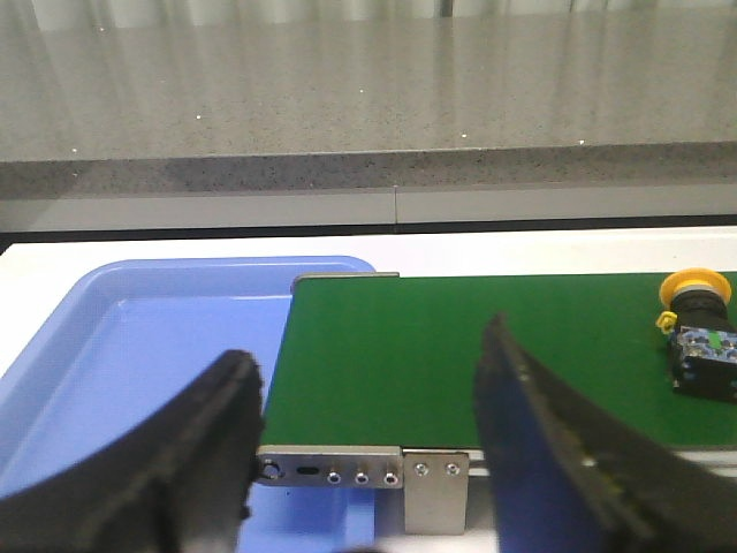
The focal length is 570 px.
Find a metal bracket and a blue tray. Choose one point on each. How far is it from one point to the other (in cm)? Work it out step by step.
Metal bracket: at (435, 475), depth ≈ 29.7 cm
Blue tray: at (136, 328), depth ≈ 48.4 cm
Gap across the image ≈ 23.7 cm
Depth gap = 48.4 - 29.7 = 18.7 cm
Straight-line distance = √(gap across the image² + depth gap²) = √(23.7² + 18.7²) = 30.2 cm
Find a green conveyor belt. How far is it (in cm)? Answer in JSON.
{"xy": [380, 354], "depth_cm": 35.2}
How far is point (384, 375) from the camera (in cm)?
33.6
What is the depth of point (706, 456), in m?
0.288
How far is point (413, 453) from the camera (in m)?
0.289
